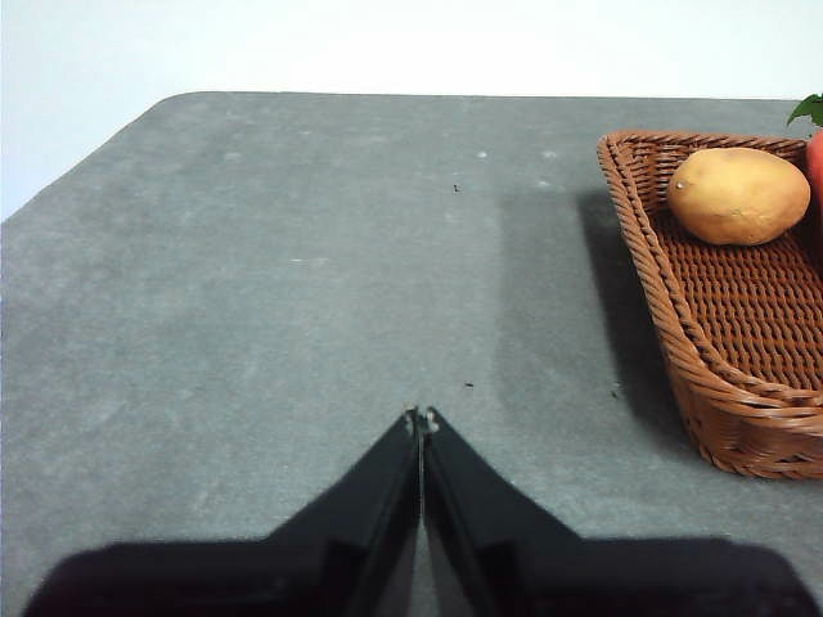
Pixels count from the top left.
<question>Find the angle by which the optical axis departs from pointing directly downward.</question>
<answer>54°</answer>
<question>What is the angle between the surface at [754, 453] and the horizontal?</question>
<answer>71°</answer>
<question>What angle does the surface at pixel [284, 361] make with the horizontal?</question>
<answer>0°</answer>
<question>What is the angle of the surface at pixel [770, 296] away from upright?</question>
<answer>89°</answer>
